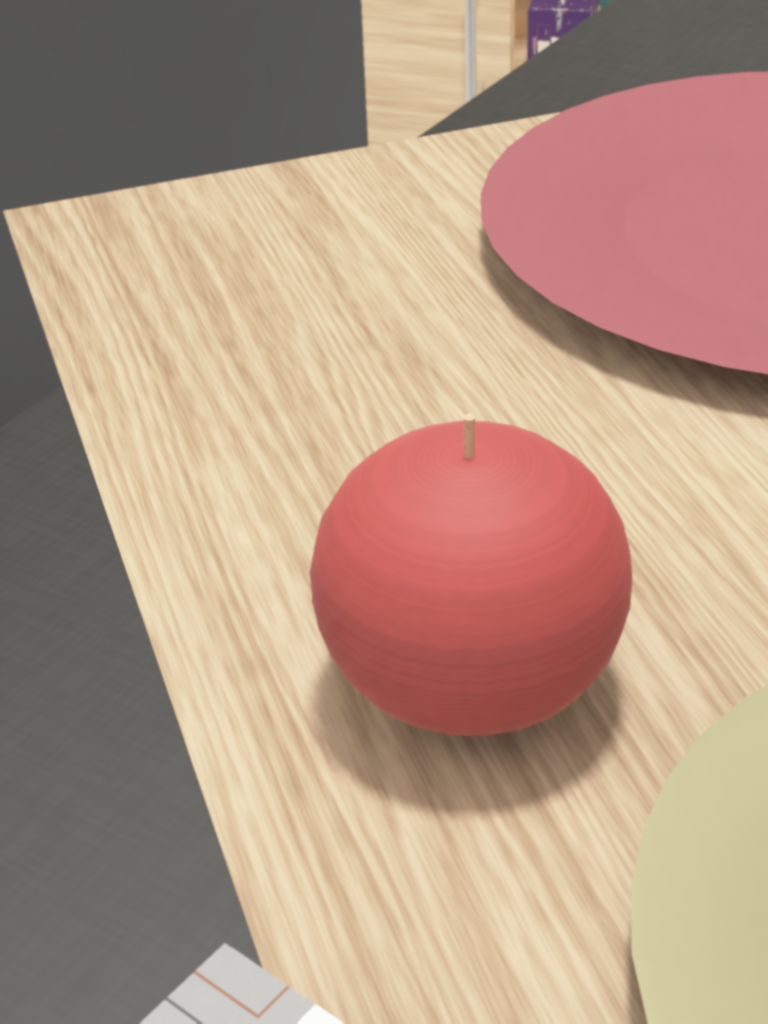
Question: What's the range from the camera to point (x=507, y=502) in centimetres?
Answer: 33.7 cm

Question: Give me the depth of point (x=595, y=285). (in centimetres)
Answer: 52.7 cm

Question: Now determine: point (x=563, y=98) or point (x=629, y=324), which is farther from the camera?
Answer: point (x=563, y=98)

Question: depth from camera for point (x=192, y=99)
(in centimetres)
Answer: 87.7 cm

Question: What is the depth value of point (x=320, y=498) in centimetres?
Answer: 45.5 cm

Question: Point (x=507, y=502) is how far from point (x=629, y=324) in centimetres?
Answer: 18.1 cm

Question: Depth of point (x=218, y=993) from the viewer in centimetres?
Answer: 29.8 cm

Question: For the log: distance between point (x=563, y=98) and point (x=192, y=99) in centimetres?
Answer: 26.8 cm

